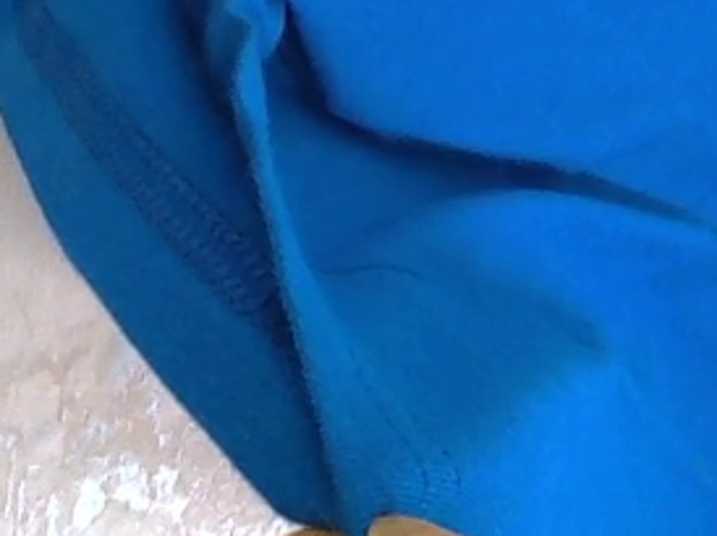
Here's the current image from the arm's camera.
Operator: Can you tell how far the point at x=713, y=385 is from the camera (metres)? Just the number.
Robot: 0.362
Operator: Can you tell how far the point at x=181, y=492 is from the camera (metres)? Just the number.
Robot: 0.268
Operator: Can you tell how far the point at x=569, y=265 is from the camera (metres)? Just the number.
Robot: 0.314
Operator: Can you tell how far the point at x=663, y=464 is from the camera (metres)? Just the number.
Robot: 0.351
